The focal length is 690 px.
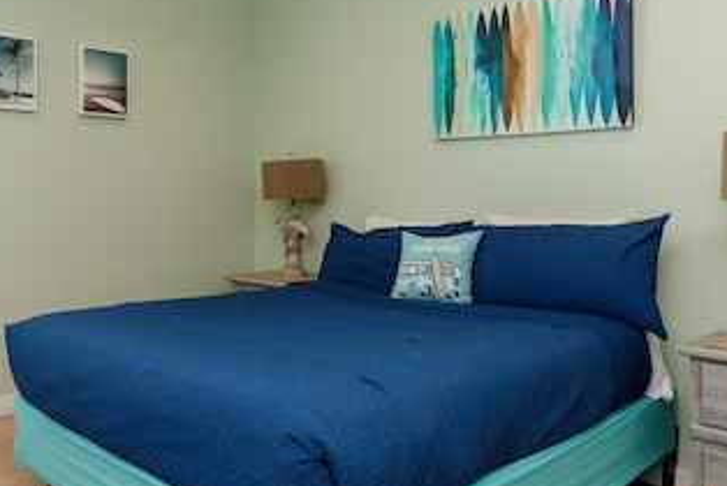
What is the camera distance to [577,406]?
2324 millimetres

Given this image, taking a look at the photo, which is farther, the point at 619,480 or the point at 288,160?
the point at 288,160

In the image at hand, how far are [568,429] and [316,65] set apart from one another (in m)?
2.68

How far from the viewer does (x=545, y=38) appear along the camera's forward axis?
324 cm

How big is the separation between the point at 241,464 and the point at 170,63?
3056mm

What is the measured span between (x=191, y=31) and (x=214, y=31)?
192 millimetres

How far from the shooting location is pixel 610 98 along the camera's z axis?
3104mm

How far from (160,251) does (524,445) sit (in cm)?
267

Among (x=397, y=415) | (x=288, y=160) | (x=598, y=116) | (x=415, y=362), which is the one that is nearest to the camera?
(x=397, y=415)

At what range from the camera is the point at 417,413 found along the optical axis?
1742mm

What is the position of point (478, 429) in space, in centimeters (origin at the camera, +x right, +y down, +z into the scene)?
(27, 46, 189)

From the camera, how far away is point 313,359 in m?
2.02

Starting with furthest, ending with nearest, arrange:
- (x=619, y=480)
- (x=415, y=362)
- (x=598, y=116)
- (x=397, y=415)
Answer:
1. (x=598, y=116)
2. (x=619, y=480)
3. (x=415, y=362)
4. (x=397, y=415)

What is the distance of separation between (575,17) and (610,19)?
0.15 meters

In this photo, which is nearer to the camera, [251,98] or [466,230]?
[466,230]

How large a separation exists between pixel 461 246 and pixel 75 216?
2086 mm

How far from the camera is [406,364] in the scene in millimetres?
1977

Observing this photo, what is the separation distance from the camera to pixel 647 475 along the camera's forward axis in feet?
10.2

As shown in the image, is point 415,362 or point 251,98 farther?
point 251,98

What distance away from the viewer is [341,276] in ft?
11.3

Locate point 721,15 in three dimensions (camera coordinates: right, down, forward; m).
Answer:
(1.33, -0.88, 2.85)

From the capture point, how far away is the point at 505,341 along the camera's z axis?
90.6 inches

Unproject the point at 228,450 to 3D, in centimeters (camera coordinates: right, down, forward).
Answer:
(-33, 48, 165)
